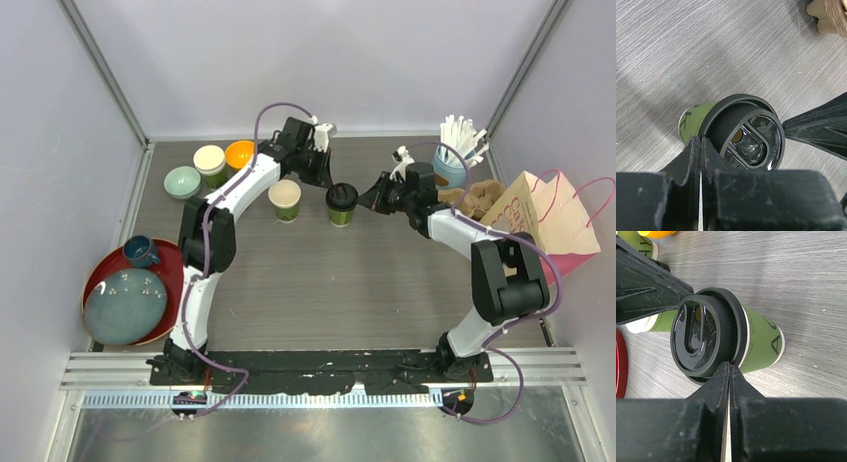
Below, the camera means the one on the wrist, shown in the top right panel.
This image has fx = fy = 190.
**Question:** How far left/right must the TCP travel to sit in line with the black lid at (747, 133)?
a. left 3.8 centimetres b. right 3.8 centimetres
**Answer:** b.

